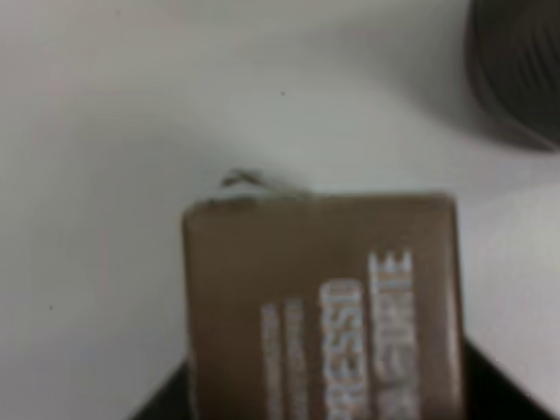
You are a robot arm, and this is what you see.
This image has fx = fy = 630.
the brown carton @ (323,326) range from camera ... 8.1 centimetres
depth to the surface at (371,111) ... 15.8 centimetres
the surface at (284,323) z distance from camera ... 8.1 centimetres
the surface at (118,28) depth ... 16.5 centimetres
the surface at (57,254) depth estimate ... 16.4 centimetres
